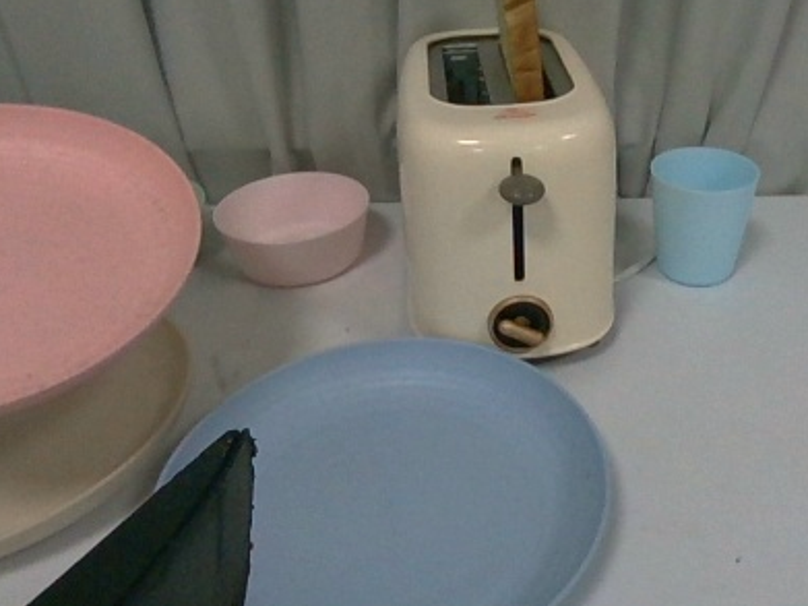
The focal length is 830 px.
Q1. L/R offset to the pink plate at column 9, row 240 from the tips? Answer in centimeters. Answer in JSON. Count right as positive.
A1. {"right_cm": -26.5}

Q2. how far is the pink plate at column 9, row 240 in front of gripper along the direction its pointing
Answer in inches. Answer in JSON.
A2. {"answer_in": 11.9}

